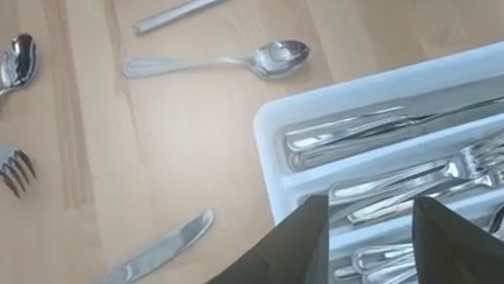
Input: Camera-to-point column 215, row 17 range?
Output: 46.3 centimetres
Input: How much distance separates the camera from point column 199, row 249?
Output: 39.9 centimetres
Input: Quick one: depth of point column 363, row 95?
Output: 38.5 centimetres
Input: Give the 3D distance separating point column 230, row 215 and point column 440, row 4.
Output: 28.9 centimetres
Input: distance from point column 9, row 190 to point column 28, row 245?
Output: 5.4 centimetres
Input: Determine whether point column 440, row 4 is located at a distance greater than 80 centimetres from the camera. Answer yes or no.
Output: no
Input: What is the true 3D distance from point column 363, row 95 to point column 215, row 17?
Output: 17.5 centimetres
